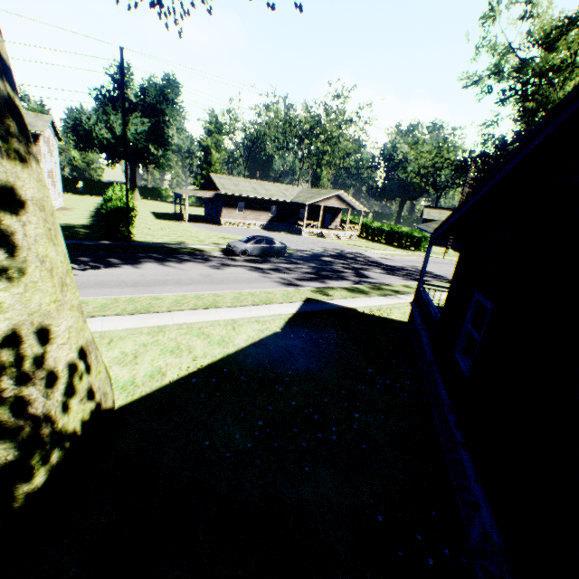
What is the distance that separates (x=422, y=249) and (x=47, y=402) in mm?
42356

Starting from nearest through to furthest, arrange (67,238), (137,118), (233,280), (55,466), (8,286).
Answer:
(8,286), (55,466), (233,280), (67,238), (137,118)

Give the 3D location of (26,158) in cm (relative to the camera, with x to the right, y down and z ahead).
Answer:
(-382, -190, 421)

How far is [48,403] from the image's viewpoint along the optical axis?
4438 mm

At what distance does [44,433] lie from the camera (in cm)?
425

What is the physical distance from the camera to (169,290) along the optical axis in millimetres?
13977

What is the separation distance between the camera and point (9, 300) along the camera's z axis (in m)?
3.99

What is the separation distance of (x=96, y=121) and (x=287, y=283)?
2407 inches

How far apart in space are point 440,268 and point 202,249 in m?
23.5

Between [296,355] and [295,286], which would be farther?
[295,286]

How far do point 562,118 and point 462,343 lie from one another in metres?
4.61

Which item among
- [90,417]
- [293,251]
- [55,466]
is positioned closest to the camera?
[55,466]

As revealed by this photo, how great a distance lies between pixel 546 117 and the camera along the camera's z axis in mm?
3709

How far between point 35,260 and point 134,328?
234 inches

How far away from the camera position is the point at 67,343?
489 centimetres

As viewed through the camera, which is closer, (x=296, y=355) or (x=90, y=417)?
(x=90, y=417)

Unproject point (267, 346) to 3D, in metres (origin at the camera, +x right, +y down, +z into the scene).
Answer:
(-0.77, 1.97, 10.07)

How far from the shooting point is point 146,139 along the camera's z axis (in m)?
55.4

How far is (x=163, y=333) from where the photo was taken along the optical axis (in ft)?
32.8

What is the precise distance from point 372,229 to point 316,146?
27.1m

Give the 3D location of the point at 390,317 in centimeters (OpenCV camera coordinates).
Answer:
(489, 138, 1403)

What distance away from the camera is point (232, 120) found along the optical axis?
7650 cm

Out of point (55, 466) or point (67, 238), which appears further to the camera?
point (67, 238)
